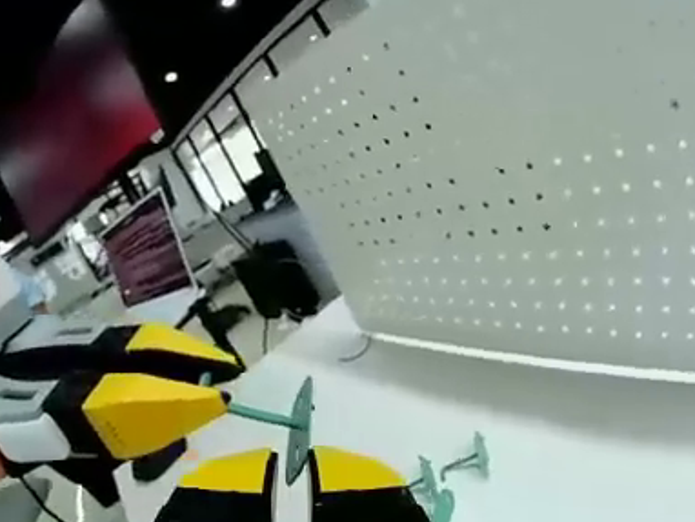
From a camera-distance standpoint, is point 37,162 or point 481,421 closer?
point 481,421

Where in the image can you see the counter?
(650, 493)

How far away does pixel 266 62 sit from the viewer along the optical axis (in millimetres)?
4306

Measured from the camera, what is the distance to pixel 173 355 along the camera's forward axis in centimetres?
12.7

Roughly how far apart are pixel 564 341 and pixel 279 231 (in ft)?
8.116

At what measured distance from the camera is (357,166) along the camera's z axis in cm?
39.9

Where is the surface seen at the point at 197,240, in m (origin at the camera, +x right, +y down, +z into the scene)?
(-1.892, -0.261, 4.615)

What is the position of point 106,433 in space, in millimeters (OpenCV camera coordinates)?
(-76, 56, 97)

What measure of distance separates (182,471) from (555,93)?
57.0 centimetres

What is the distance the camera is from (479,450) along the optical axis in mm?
285

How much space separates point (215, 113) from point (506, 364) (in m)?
5.819

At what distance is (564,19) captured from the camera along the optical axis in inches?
7.31

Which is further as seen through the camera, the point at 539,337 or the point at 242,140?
the point at 242,140

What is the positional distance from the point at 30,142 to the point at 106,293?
3572mm

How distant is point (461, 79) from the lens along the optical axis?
10.53 inches

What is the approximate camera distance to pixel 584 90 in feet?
0.677

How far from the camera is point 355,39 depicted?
30.5 centimetres

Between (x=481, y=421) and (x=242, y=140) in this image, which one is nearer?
(x=481, y=421)
